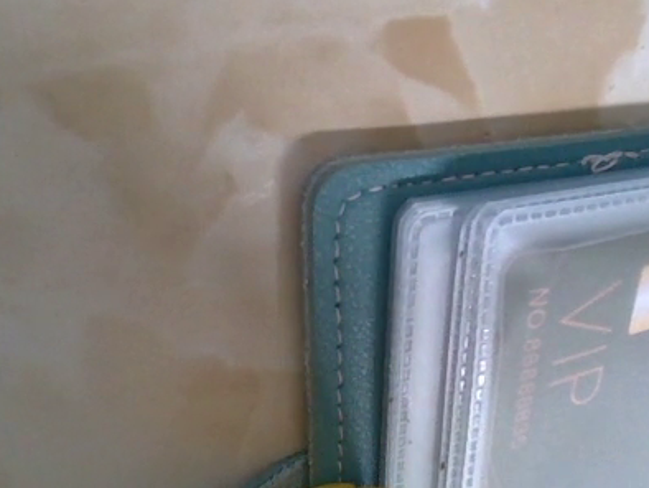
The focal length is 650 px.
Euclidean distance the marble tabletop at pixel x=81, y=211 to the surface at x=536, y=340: 2.3 in
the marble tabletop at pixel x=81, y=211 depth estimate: 2.7 in
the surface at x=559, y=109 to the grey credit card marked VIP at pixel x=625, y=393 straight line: 1.7 in
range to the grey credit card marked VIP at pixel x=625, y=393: 3.7 in
